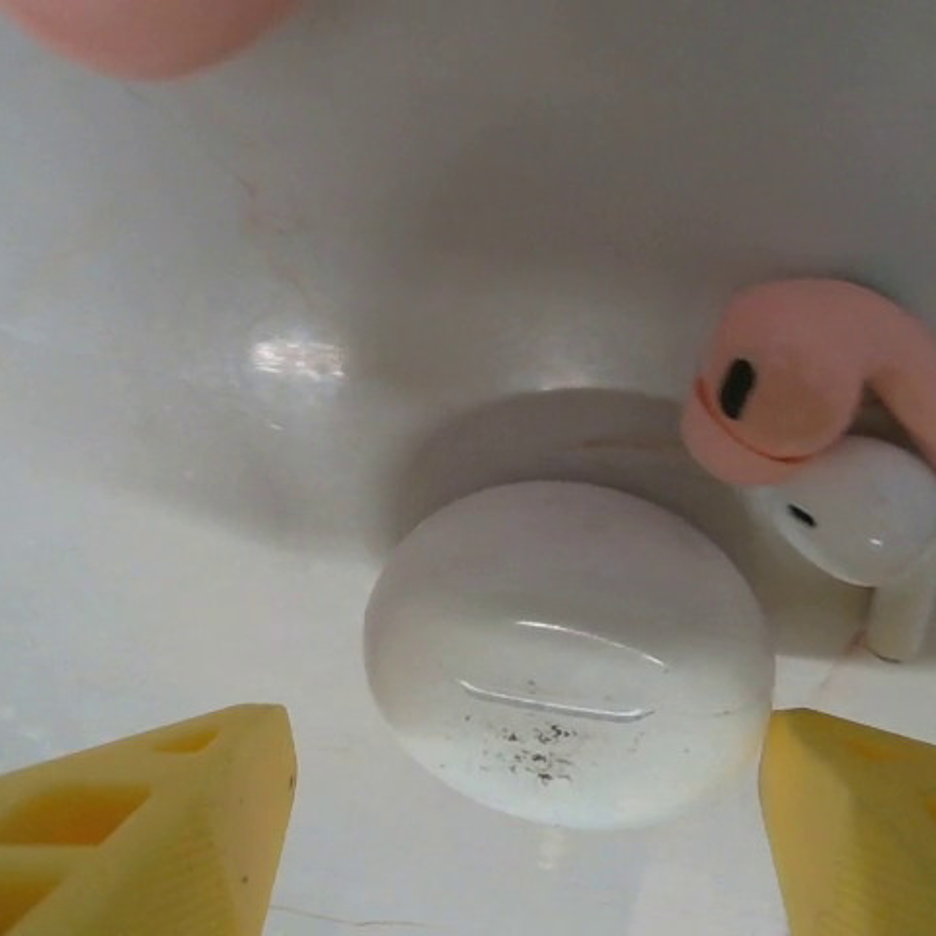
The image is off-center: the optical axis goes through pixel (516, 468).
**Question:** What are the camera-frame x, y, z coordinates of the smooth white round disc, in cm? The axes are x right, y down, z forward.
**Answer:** (0.6, 2.1, 8.1)

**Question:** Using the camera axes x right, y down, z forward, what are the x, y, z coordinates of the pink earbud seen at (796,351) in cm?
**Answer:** (2.4, -1.0, 6.7)

